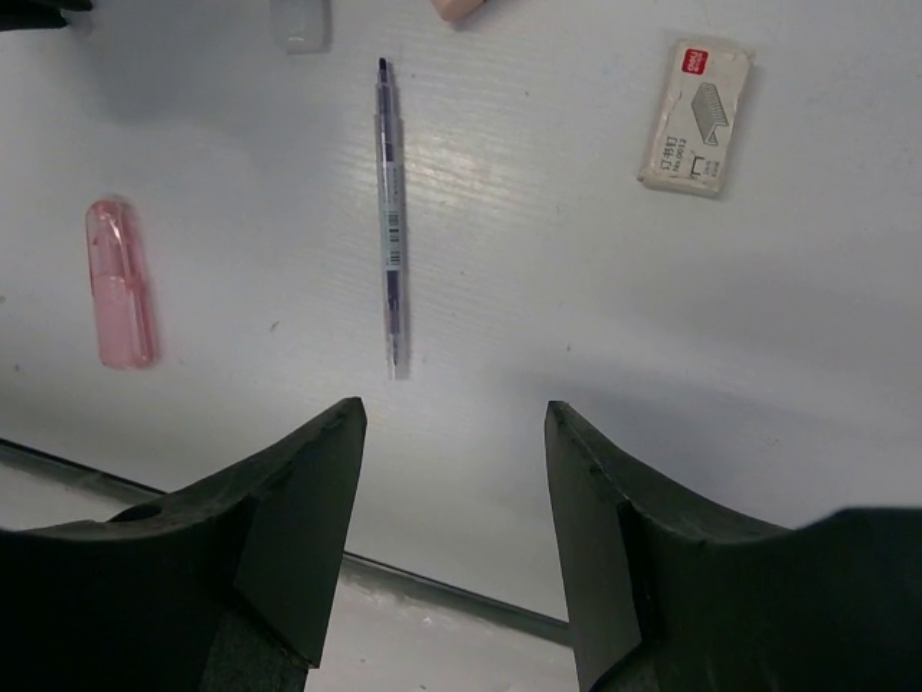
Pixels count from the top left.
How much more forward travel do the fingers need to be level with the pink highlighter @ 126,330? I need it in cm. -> 10.6 cm
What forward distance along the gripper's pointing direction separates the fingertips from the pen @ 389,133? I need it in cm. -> 15.2 cm
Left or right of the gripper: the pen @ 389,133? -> left
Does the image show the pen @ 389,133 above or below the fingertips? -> above
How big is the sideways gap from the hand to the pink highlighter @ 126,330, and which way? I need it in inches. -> 6.8 in left
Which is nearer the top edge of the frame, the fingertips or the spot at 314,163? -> the spot at 314,163
